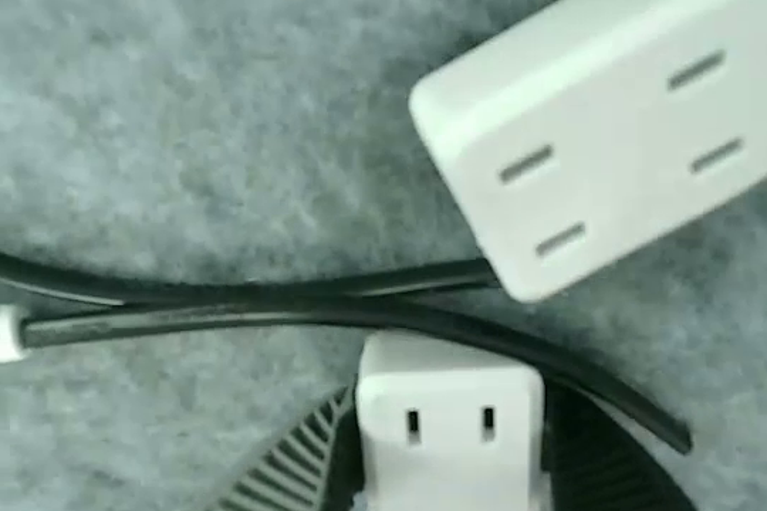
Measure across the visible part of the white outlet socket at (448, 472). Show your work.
Actual size ≈ 3.0 cm
Edge pixels: (366, 469), (540, 477)
Apparent size = √((540 − 366)² + (477 − 469)²) = 174 px
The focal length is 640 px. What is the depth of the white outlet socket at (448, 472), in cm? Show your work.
Distance = focal length × actual size ÷ apparent size = 640 × 3.0 ÷ 174 = 11.0 cm
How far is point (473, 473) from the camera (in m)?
0.11
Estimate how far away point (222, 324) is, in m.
0.11
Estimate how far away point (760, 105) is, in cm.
7.7
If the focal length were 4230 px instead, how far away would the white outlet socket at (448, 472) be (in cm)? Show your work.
Distance = focal length × actual size ÷ apparent size = 4230 × 3.0 ÷ 174 = 72.9 cm
